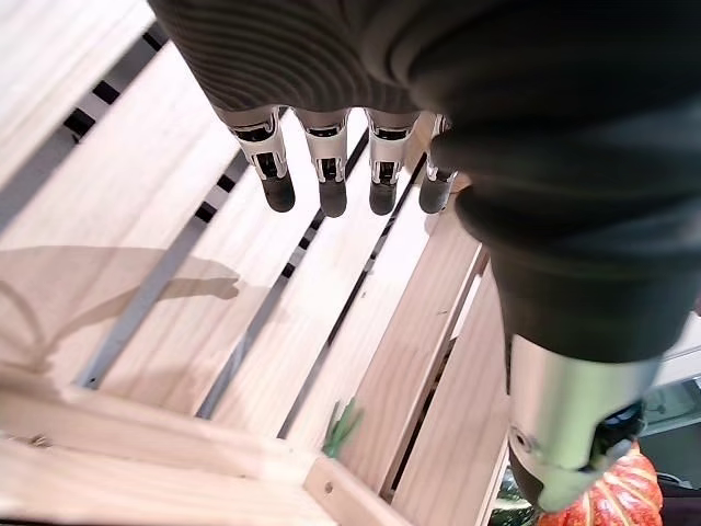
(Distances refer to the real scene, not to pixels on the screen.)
[request] Calculate the distance from the spot at pixel (100, 433) to the spot at pixel (411, 385).
[reply] ~234 millimeters
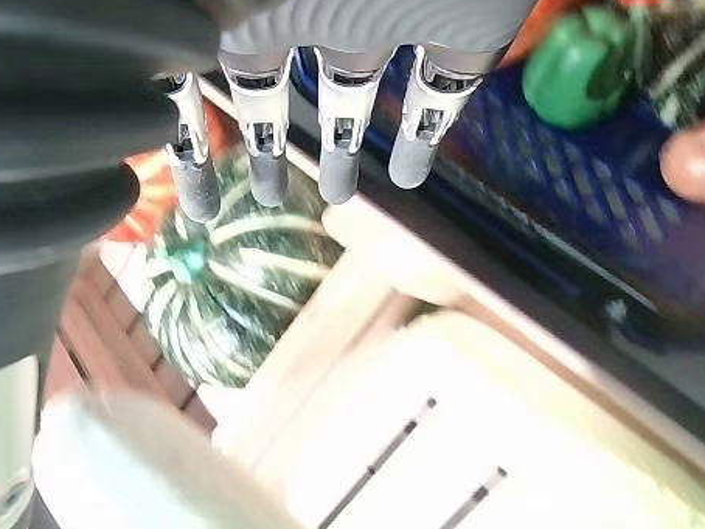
[request] Calculate the distance from the spot at pixel (699, 169) to the spot at pixel (36, 340).
[reply] ~501 millimeters
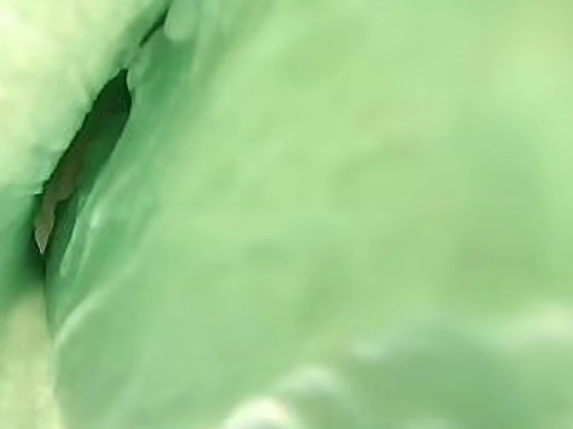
[request] Calculate the distance from the spot at pixel (222, 372) to the spot at pixel (468, 137).
[reply] ~35 millimeters
